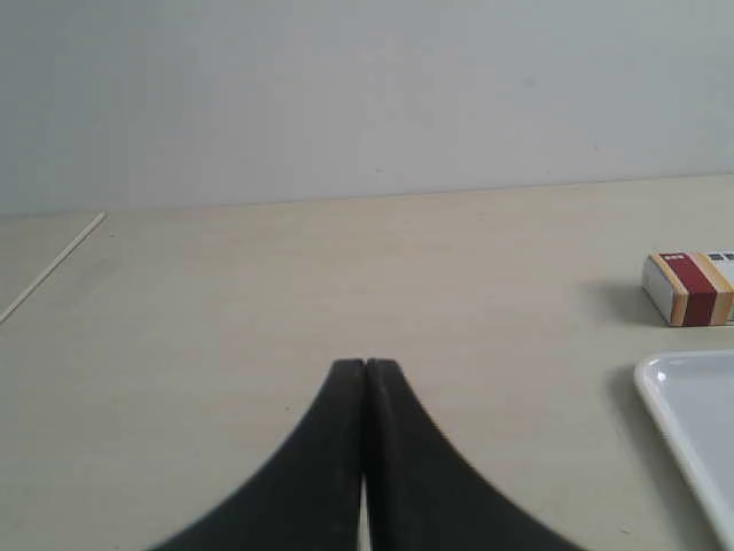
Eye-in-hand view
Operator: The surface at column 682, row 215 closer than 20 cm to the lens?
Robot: No
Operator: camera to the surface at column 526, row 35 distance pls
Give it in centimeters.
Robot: About 58.2 cm
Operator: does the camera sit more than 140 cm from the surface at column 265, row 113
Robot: No
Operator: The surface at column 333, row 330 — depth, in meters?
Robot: About 0.466 m
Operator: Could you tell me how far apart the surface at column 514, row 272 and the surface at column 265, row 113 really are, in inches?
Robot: About 12.7 in
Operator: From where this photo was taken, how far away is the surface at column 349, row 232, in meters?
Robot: About 0.615 m
